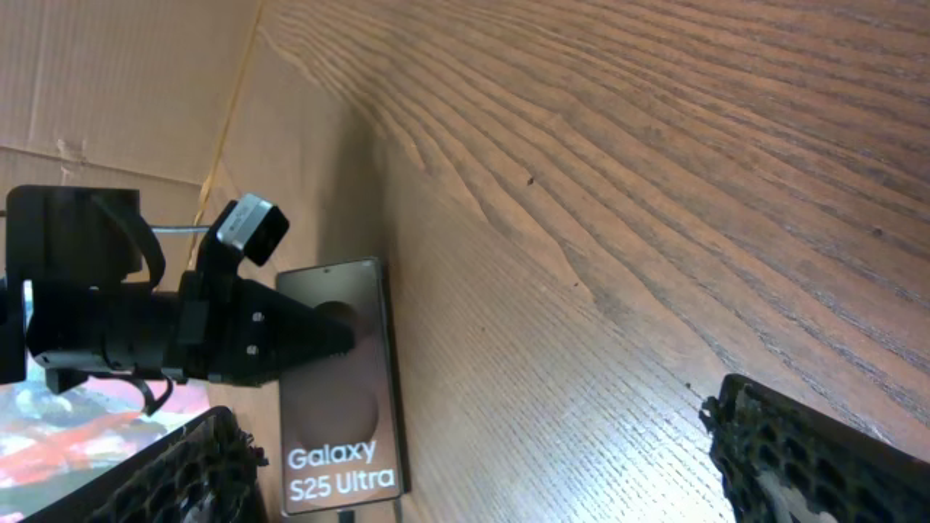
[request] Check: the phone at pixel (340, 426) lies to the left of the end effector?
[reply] Yes.
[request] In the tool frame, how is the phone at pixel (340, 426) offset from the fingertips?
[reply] Left 7.9 cm, down 15.6 cm, forward 16.2 cm.
